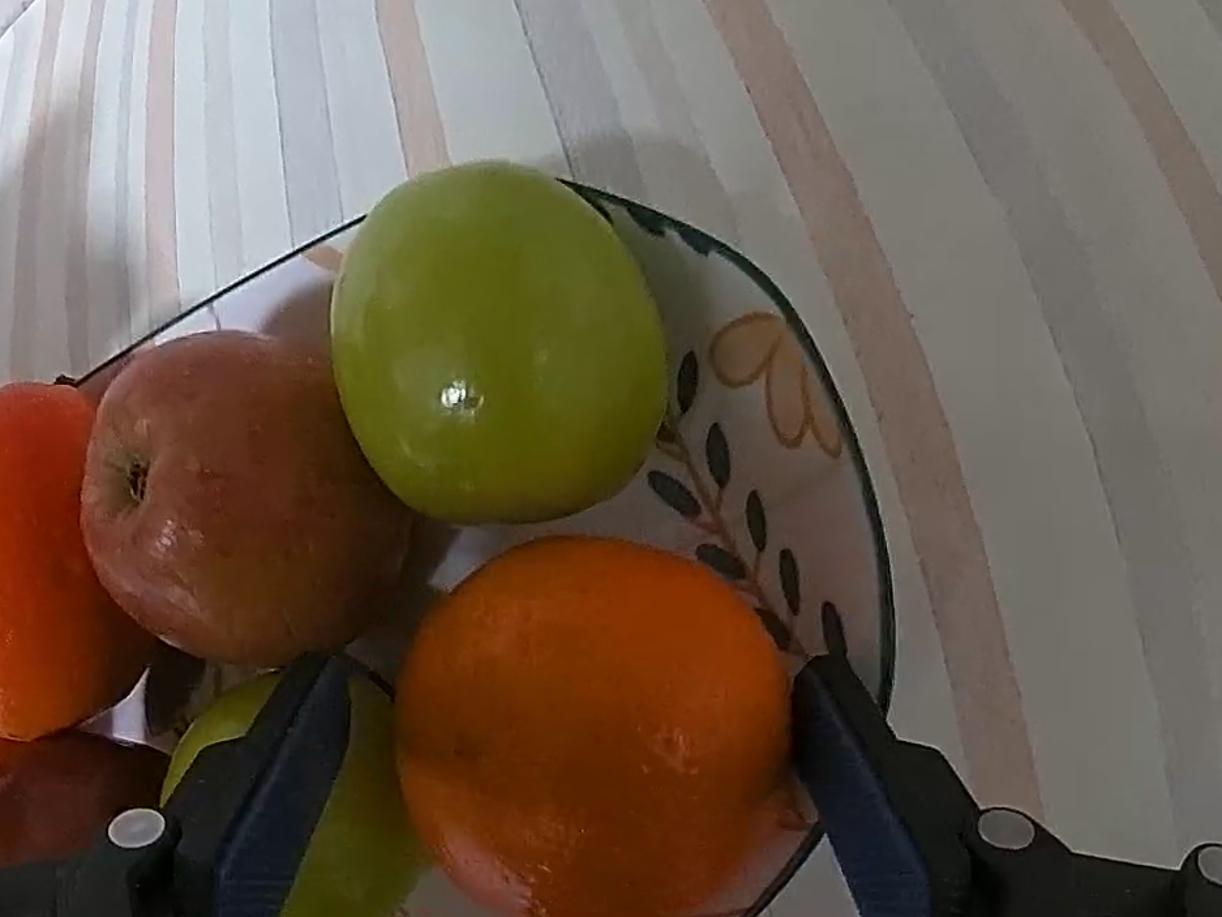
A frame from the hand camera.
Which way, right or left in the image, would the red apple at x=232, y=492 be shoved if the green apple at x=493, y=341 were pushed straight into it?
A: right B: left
B
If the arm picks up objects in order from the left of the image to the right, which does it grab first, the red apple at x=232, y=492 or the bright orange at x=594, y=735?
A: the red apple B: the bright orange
A
